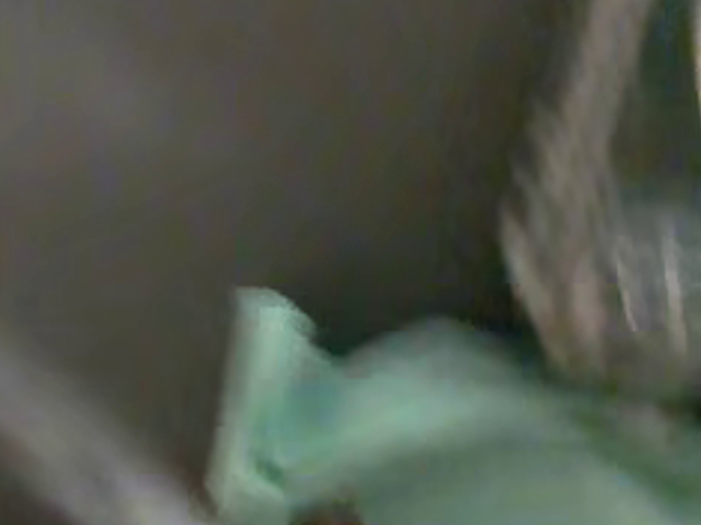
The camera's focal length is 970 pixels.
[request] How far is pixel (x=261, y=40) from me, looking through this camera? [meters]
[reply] about 0.093 m
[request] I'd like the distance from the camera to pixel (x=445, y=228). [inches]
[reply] about 3.8 in
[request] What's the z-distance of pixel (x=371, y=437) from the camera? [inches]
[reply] about 3.7 in
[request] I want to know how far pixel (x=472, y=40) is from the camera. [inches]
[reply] about 3.7 in
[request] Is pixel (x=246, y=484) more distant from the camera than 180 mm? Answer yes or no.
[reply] no
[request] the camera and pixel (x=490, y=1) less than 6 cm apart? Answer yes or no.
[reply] no
